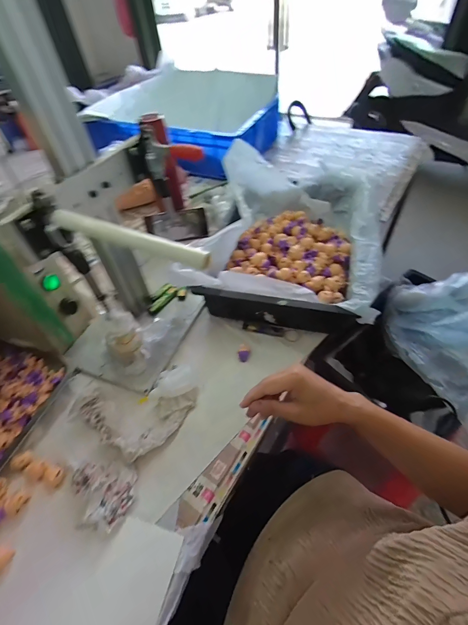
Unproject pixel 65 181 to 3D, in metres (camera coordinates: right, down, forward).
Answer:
(-0.237, -0.184, 0.425)

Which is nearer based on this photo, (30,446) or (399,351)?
(30,446)

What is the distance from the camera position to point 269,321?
58.8cm

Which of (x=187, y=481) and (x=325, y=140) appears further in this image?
(x=325, y=140)

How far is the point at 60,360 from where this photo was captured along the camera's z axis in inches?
22.13

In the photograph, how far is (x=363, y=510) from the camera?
41.0 centimetres

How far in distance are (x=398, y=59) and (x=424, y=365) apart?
2.294 m

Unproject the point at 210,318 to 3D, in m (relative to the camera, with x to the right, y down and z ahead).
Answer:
(-0.050, 0.013, 0.631)

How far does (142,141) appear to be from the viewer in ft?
1.604

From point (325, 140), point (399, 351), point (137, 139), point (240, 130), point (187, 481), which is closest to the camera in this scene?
point (187, 481)

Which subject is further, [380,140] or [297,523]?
[380,140]

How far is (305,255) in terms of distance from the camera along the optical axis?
0.673 meters

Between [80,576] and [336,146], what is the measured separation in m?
1.325

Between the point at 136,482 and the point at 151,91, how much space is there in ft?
4.187

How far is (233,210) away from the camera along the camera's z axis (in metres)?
0.708

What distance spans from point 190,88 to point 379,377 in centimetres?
116.6

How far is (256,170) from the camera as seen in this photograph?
30.38 inches

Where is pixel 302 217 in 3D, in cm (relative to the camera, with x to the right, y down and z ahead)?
(17.2, -24.0, 76.3)

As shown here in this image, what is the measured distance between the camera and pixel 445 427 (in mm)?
611

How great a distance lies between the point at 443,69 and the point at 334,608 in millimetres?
2500

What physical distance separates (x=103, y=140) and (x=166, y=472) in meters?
1.105

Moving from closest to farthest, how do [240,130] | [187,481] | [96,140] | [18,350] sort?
[187,481], [18,350], [240,130], [96,140]

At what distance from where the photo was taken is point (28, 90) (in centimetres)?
34.7
